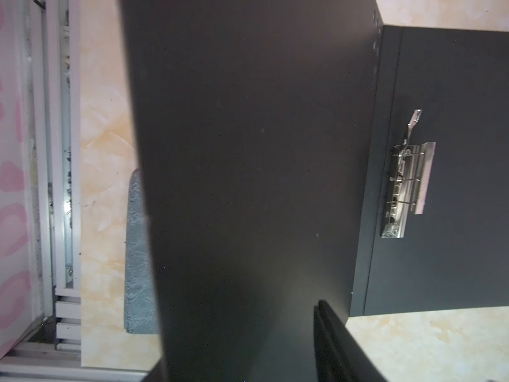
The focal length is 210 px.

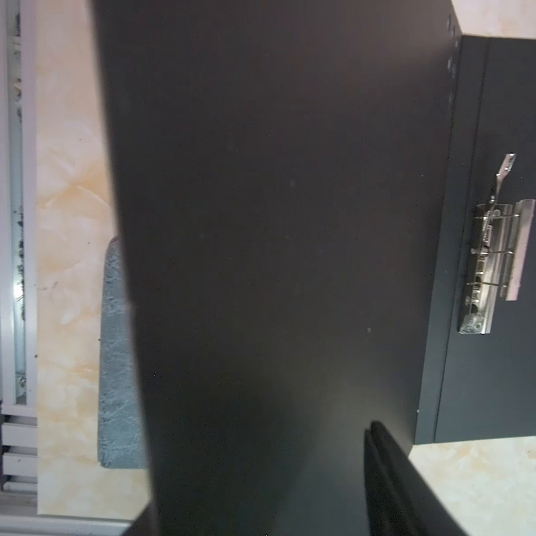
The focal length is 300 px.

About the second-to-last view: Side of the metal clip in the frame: right.
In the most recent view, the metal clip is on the right.
